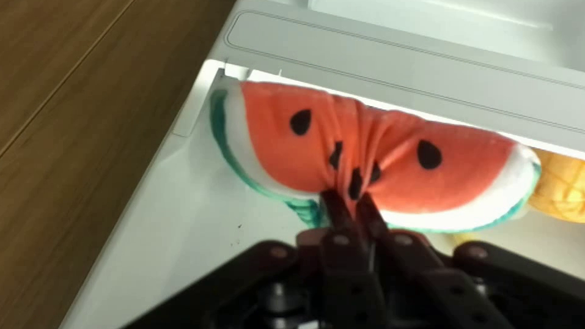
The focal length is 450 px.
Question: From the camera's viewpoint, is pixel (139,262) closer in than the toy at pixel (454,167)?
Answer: no

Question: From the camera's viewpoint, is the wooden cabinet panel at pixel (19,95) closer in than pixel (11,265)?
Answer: no

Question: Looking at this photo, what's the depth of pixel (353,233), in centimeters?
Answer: Looking through the camera, pixel (353,233) is about 13.2 cm away.

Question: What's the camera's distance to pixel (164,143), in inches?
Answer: Measured from the camera, pixel (164,143) is 14.6 in away.

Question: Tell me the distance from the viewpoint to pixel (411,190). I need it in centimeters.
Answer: Pixel (411,190) is at a depth of 16.1 cm.

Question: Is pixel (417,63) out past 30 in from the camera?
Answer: no

